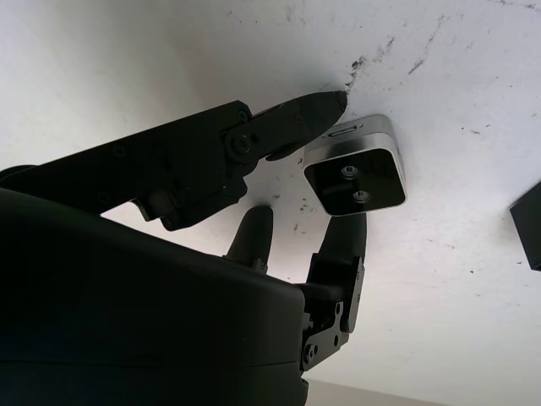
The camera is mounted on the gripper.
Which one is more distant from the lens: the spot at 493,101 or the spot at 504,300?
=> the spot at 504,300
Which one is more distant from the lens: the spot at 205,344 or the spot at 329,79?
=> the spot at 329,79
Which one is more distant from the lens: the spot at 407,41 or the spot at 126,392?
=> the spot at 407,41
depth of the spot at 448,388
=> roughly 0.482 m
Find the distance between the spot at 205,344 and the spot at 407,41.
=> roughly 0.128 m
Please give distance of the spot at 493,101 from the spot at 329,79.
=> roughly 0.072 m
